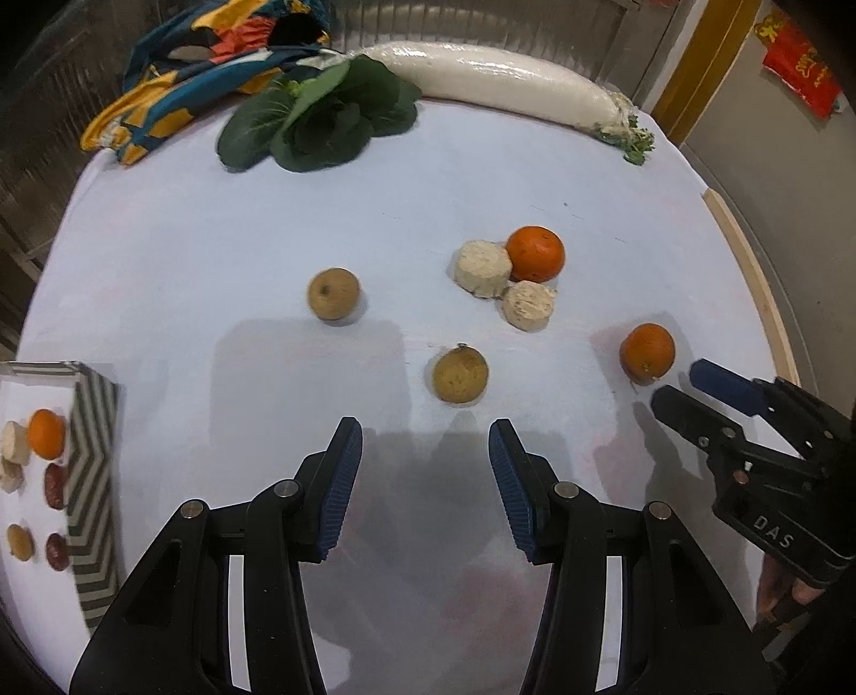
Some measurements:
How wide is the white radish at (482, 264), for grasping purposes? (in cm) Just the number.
2.8

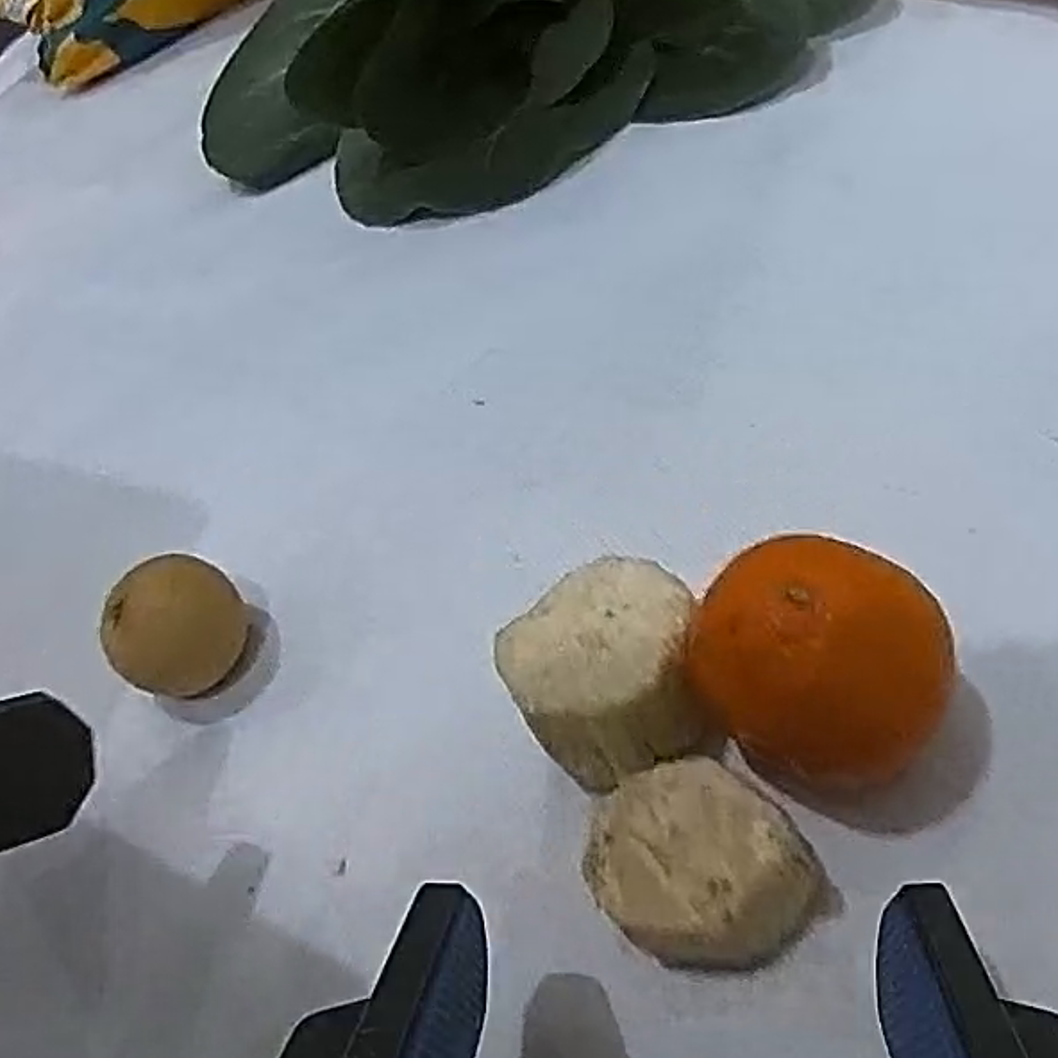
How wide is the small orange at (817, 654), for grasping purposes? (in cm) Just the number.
3.2

